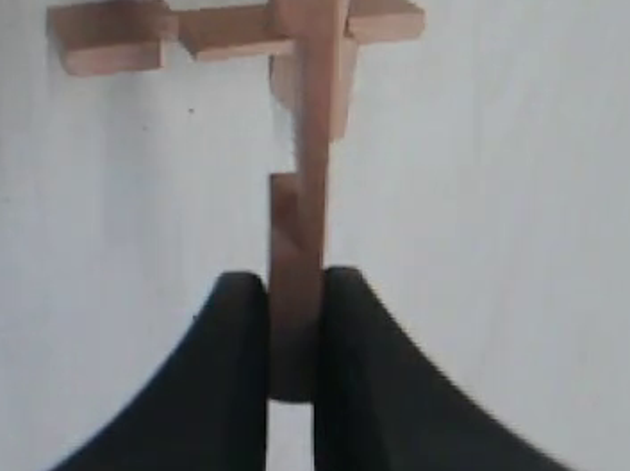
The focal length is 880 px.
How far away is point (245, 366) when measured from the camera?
91 mm

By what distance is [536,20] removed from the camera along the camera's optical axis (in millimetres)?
222

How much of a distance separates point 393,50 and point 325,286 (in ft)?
0.362

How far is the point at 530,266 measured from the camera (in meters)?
0.255

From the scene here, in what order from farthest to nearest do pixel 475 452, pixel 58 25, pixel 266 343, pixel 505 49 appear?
pixel 505 49 > pixel 58 25 > pixel 266 343 > pixel 475 452

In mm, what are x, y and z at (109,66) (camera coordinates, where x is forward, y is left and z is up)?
(174, 42, 34)

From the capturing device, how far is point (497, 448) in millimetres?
76

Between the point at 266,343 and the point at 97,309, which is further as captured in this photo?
the point at 97,309

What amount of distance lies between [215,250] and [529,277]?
0.095 metres

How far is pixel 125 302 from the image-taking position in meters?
0.208

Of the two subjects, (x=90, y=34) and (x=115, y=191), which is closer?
(x=90, y=34)

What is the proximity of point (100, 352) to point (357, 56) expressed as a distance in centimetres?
9.3

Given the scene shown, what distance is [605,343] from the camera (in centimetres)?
28.1

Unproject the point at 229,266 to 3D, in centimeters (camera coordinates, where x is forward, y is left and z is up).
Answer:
(21.5, 2.1, -0.8)

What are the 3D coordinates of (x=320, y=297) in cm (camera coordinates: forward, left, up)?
(10.9, -0.1, -0.7)

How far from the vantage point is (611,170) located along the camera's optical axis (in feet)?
0.830

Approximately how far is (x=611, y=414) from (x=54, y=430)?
174 millimetres

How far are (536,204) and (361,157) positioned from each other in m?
0.058

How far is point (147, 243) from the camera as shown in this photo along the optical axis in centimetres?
20.4

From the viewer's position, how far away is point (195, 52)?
6.85 inches

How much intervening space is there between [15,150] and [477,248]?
0.126 m

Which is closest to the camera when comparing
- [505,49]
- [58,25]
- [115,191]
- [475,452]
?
[475,452]

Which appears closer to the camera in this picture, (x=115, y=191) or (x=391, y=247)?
(x=115, y=191)
